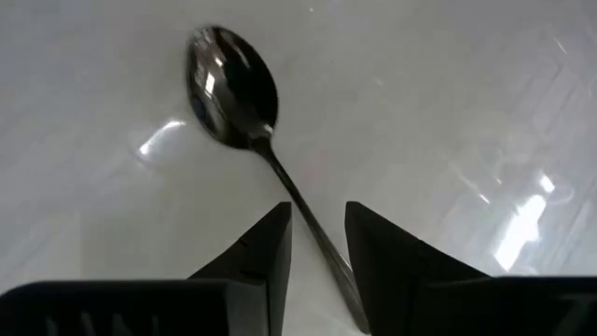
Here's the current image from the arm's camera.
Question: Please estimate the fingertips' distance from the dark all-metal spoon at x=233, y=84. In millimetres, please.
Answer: 72 millimetres

